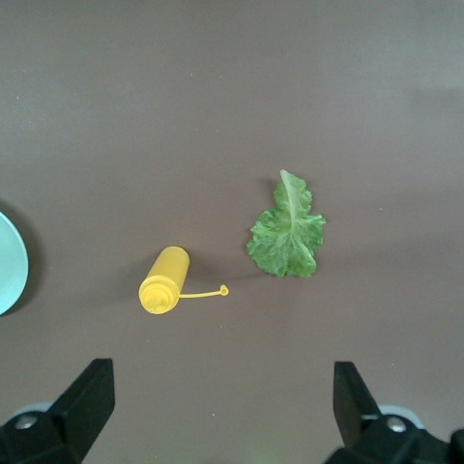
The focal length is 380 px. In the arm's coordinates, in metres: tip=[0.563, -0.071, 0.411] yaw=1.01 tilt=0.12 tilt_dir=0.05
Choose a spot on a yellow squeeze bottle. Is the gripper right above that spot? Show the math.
Yellow squeeze bottle: pixel (162, 285)
Spot straight below the gripper: (223, 215)
Error right in the image: about -0.072 m
Error up in the image: about -0.053 m
Image right, in the arm's axes = (cos(yaw), sin(yaw)) = (cos(1.01), sin(1.01)) = (0.532, 0.847)
Image up, in the arm's axes = (-sin(yaw), cos(yaw)) = (-0.847, 0.532)
Move = error right * image right + error up * image up = -0.072 * (0.532, 0.847) + (-0.053) * (-0.847, 0.532) = (0.007, -0.089) m
New position = tip + move = (0.563, -0.071) + (0.007, -0.089) = (0.570, -0.160) m
Distance to move = sqrt(0.007^2 + (-0.089)^2) = 0.089 m
Lined up (within 0.02 m)? 0.089 >= 0.02, so no
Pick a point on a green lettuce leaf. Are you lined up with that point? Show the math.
Green lettuce leaf: pixel (286, 239)
Spot straight below the gripper: (223, 215)
Error right in the image: about 0.094 m
Error up in the image: about -0.035 m
Image right, in the arm's axes = (cos(yaw), sin(yaw)) = (cos(1.01), sin(1.01)) = (0.532, 0.847)
Image up, in the arm's axes = (-sin(yaw), cos(yaw)) = (-0.847, 0.532)
Move = error right * image right + error up * image up = 0.094 * (0.532, 0.847) + (-0.035) * (-0.847, 0.532) = (0.080, 0.061) m
New position = tip + move = (0.563, -0.071) + (0.080, 0.061) = (0.643, -0.010) m
Distance to move = sqrt(0.080^2 + 0.061^2) = 0.101 m
Lined up (within 0.02 m)? 0.101 >= 0.02, so no
